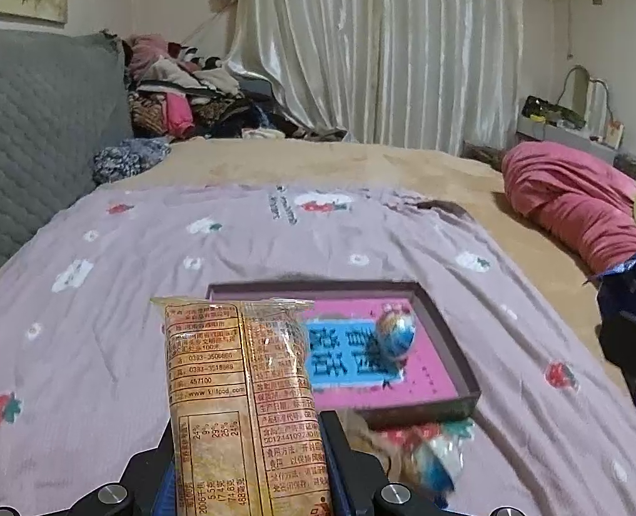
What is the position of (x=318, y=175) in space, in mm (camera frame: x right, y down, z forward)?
(6, -245, 1137)

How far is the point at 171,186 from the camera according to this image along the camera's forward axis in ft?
3.079

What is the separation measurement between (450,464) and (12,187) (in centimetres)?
96.4

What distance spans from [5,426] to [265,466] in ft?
1.213

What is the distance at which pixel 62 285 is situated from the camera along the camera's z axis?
511mm

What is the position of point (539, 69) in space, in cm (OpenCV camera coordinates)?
(193.8, -167.4, 263.7)

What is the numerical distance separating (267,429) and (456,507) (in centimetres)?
28.2

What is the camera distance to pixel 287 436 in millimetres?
88

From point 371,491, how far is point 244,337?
0.179 ft

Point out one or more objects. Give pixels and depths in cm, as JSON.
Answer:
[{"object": "long yellow snack packet", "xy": [246, 424], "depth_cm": 8.9}, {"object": "blue-and-gold ball", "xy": [396, 333], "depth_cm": 42.4}]

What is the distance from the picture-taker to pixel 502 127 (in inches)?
111.97

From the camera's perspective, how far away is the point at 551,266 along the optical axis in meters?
0.741

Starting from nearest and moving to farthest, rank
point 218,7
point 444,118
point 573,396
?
point 573,396 → point 218,7 → point 444,118

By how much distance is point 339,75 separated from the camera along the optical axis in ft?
8.183

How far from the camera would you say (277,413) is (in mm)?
92

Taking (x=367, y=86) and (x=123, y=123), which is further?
(x=367, y=86)

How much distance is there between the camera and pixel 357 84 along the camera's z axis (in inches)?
99.85

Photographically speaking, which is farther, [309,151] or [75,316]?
[309,151]
